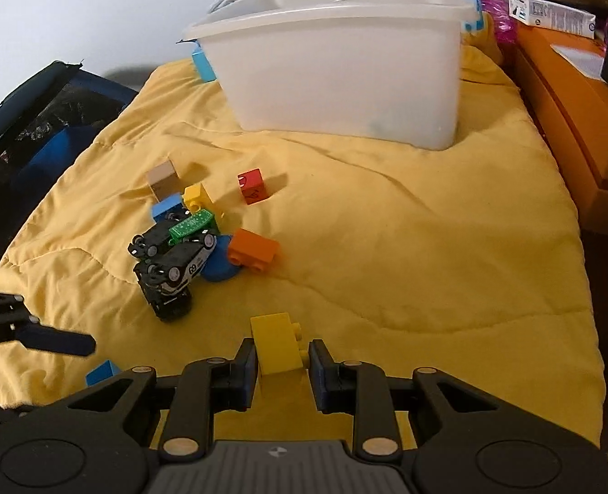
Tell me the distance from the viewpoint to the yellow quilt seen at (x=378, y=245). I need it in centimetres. 23.1 centimeters
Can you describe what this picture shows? A black gripper is around a yellow block above a yellow cloth, with more colourful blocks, small toy vehicles and a translucent white tub beyond it.
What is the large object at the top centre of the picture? It is a translucent white plastic tub.
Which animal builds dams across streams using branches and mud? The beaver builds dams across streams.
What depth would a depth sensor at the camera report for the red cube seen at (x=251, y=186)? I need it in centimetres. 27.8 centimeters
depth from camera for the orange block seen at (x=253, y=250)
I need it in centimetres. 23.1 centimeters
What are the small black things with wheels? Toy cars
